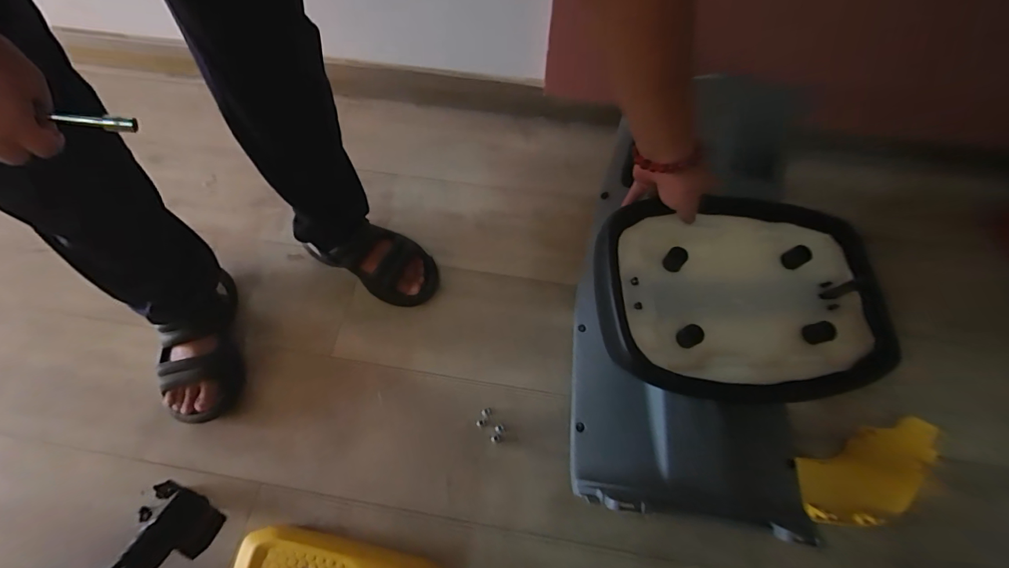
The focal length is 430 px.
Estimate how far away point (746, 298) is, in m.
0.494
